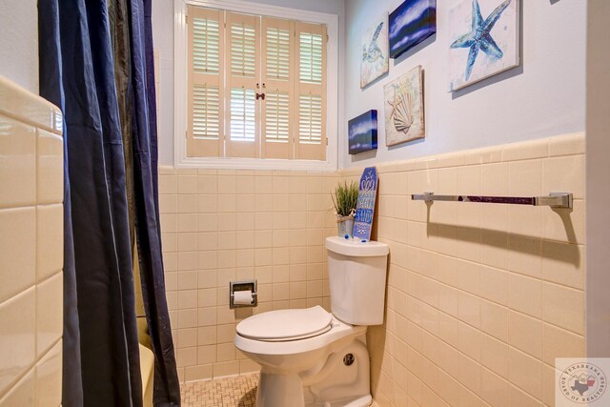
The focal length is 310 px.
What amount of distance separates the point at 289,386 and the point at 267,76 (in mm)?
1741

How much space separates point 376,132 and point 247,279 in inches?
45.9

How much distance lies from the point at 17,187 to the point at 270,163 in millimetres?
1671

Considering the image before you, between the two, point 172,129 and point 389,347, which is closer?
point 389,347

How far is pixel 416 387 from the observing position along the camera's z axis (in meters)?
1.31

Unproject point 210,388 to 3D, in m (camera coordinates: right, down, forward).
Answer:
(-0.55, 1.07, 1.80)

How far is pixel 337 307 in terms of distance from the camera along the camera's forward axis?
5.24 feet

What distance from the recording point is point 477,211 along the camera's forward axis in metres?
1.03

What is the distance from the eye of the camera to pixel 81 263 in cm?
64

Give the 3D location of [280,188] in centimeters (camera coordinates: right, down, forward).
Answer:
(-16, -10, 200)

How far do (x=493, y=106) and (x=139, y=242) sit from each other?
139cm

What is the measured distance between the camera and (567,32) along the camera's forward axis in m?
0.77

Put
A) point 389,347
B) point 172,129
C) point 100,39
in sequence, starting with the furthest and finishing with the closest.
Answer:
point 172,129 > point 389,347 > point 100,39

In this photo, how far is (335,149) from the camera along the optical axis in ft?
6.94

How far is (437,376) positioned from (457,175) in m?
0.77

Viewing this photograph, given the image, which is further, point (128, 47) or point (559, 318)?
point (128, 47)

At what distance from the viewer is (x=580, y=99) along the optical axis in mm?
742

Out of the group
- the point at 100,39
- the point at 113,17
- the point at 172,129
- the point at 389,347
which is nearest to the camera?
the point at 100,39

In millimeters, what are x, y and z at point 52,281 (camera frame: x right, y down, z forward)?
(-341, 106, 419)

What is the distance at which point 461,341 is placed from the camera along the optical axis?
108 centimetres

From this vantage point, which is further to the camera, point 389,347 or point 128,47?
point 389,347

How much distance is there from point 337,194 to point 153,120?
105 cm

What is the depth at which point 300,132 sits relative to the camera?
205cm
